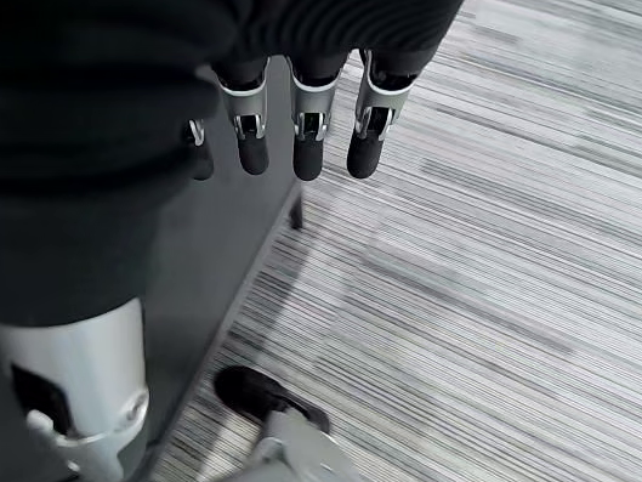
[request] closer one? the surface at (x=314, y=174) / the surface at (x=518, y=290)
Answer in a sentence.
[reply] The surface at (x=314, y=174) is nearer.
[request] Checking: how far is the surface at (x=551, y=13) from my camera right now? Tell me briefly.
[reply] About 31.0 inches from the camera.
[request] Need depth of the surface at (x=543, y=457) from the camera. Tell me briefly.
[reply] Depth: 21.0 inches.
